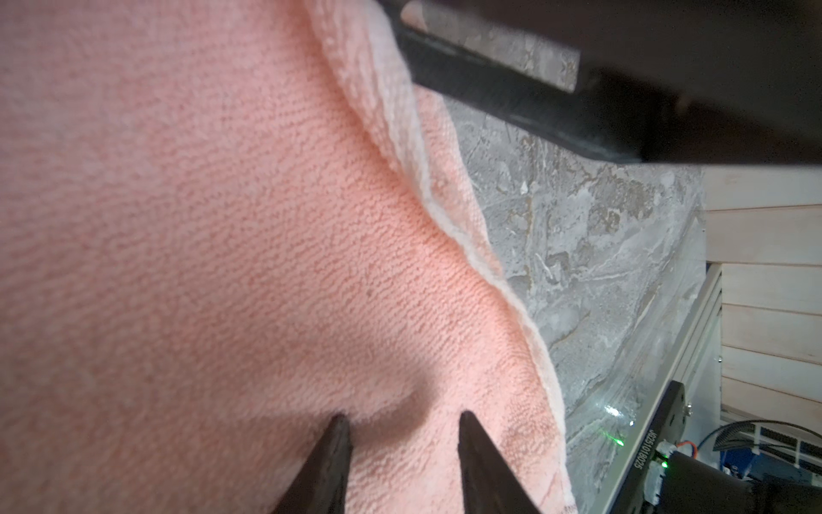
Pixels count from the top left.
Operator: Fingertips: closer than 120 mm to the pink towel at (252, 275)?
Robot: yes
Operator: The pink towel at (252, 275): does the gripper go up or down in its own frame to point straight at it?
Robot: up
